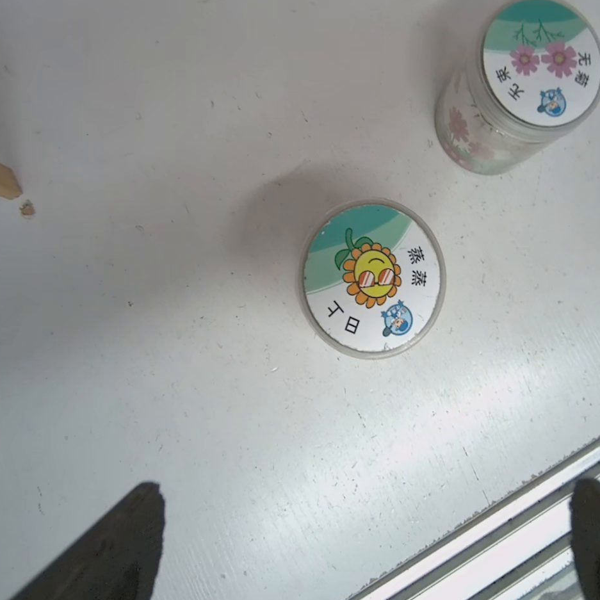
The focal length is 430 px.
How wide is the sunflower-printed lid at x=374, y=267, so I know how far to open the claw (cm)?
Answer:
Somewhere near 7.8 cm.
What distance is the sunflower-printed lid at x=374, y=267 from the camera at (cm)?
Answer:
Roughly 23.9 cm from the viewpoint.
